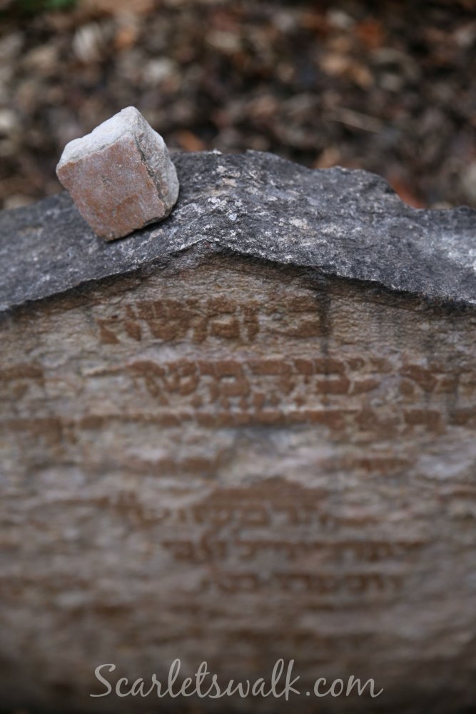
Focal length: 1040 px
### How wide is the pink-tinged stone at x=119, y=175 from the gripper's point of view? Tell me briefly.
Close to 0.059 m.

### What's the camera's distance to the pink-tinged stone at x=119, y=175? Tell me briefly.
The camera is 0.537 m from the pink-tinged stone at x=119, y=175.

